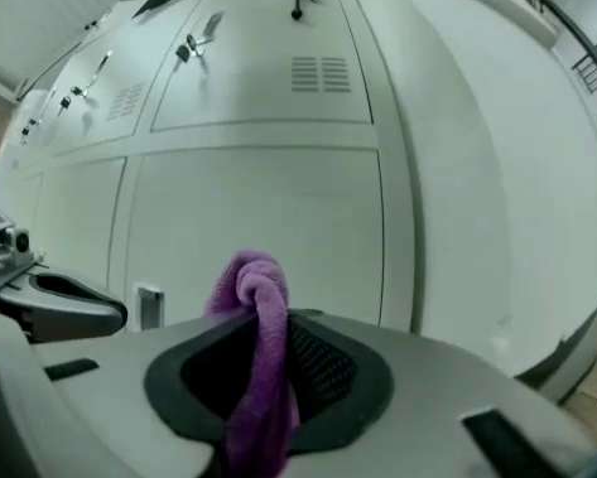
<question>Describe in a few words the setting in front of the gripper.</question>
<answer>Indoors, facing pale metal lockers</answer>
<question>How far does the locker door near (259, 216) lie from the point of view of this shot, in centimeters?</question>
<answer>16.5 centimeters</answer>
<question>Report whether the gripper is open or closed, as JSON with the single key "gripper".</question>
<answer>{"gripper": "closed"}</answer>
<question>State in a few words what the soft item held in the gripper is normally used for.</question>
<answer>Wiping and cleaning surfaces</answer>
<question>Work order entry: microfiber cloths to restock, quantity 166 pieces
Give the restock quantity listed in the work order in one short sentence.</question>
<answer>The work order lists 166 pieces to restock.</answer>
